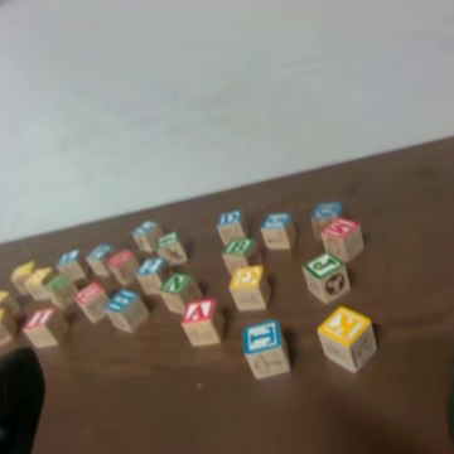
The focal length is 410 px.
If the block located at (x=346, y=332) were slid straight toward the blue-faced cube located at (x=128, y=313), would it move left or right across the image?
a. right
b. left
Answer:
b
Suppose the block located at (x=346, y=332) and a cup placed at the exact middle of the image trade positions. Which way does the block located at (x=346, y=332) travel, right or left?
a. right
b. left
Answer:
b
